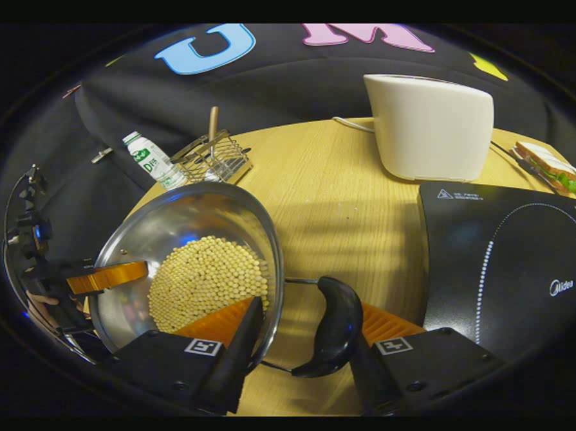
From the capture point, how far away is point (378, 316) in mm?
93

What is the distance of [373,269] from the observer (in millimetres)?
163

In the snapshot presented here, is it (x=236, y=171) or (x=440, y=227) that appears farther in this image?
(x=236, y=171)

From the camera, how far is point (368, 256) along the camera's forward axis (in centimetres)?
17.5

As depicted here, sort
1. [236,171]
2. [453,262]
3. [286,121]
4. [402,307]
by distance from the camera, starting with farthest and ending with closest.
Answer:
[286,121]
[236,171]
[402,307]
[453,262]

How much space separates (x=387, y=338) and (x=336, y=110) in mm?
783

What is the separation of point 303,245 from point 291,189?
0.362 ft

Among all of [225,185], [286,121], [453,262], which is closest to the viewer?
[453,262]

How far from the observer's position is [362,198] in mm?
229

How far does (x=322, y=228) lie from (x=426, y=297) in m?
0.146

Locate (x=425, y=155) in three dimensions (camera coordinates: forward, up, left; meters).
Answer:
(0.161, 0.082, -0.148)

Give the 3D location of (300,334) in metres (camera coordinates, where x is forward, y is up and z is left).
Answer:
(0.142, -0.120, -0.010)

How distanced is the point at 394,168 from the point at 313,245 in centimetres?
15.0

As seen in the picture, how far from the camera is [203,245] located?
0.714 ft

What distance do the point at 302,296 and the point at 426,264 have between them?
0.388 ft

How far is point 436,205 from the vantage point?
0.124 m

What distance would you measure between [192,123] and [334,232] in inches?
29.52

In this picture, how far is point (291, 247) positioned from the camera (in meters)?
0.217

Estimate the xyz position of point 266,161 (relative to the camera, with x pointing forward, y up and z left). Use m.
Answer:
(0.381, 0.125, 0.045)

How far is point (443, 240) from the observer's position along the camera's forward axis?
0.338 feet

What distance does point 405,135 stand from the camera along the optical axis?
158mm

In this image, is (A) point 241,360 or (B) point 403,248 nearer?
(A) point 241,360

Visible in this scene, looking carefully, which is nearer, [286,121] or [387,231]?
[387,231]
